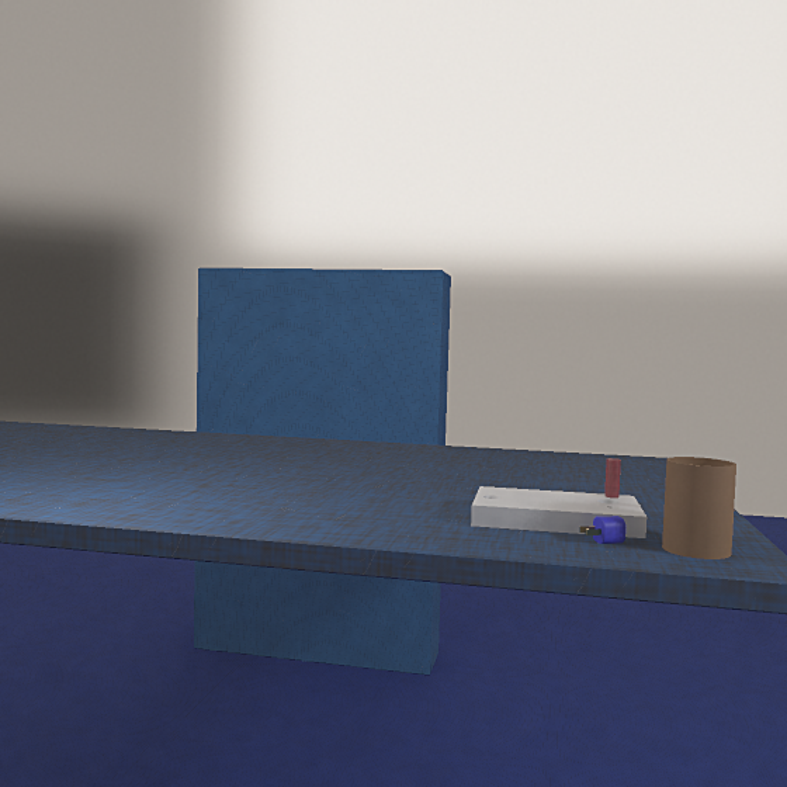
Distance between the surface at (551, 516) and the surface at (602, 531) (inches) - 3 in
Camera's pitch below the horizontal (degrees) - 4 deg
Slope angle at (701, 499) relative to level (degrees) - 90 deg
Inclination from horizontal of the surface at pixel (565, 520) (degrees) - 90 deg
